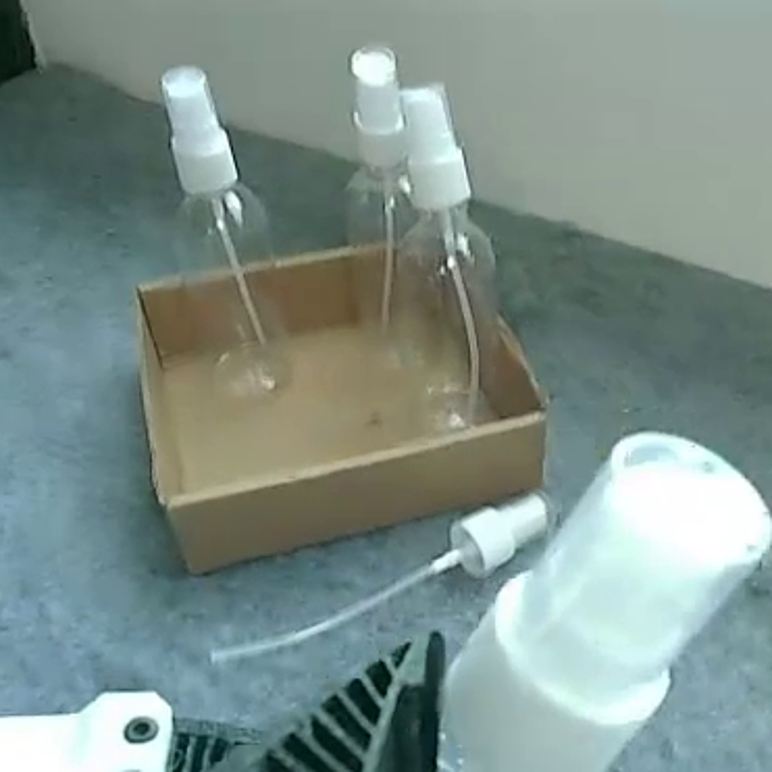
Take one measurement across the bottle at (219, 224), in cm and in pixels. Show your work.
True span: about 14.9 cm
Edge pixels: (198, 68), (244, 396)
Apparent span = sqrt((244 - 198)^2 + (396 - 68)^2) = 331 px
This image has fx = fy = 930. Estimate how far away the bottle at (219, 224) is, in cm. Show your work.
Distance = focal length * true span / apparent span = 930 * 14.9 / 331 = 41.9 cm
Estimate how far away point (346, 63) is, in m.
0.579
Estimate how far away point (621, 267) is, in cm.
53.7
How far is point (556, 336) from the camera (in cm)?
49.1
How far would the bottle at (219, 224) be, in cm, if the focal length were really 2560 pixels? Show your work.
Distance = focal length * true span / apparent span = 2560 * 14.9 / 331 = 115.2 cm
